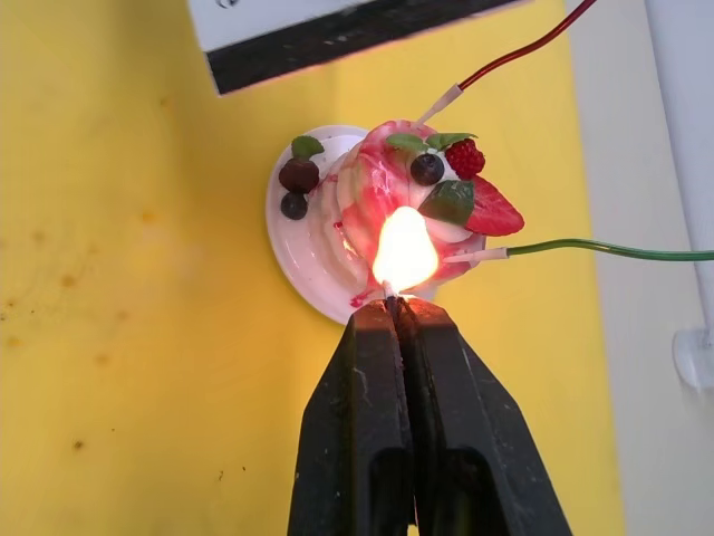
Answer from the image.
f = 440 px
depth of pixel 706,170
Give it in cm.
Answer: ~58.9 cm
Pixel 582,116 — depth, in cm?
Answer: ~48.4 cm
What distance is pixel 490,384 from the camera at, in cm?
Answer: ~7.1 cm
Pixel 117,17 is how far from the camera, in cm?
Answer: ~20.2 cm
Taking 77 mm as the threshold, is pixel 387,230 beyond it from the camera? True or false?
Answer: True
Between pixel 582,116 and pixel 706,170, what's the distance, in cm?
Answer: ~25.3 cm
